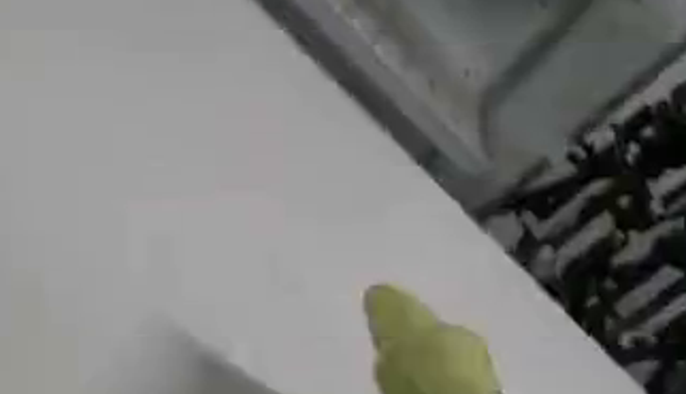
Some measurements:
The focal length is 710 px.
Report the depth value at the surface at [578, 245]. 1184 mm
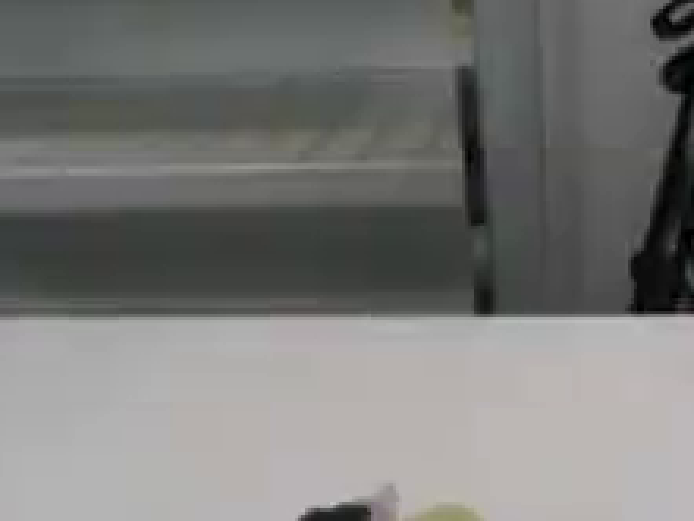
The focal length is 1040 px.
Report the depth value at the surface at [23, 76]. 1469 mm
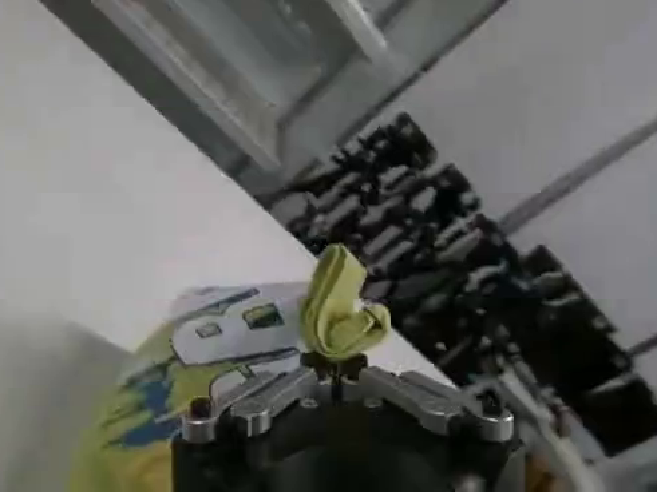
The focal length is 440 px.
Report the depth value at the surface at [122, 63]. 1208 mm
